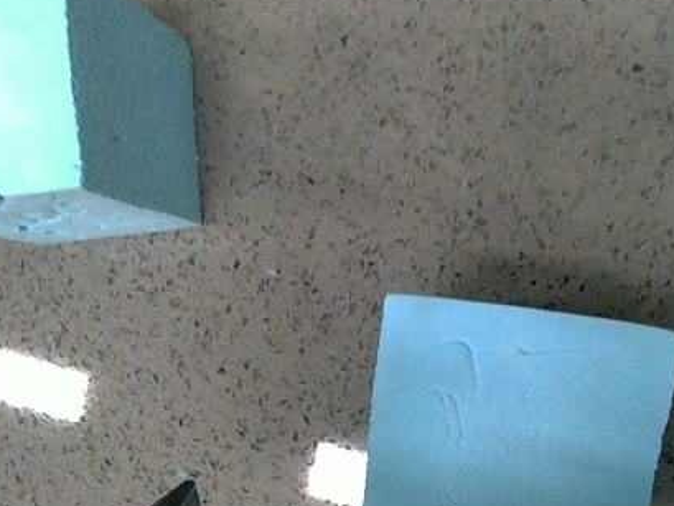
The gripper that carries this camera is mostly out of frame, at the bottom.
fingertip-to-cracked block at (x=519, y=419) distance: 0.027 meters
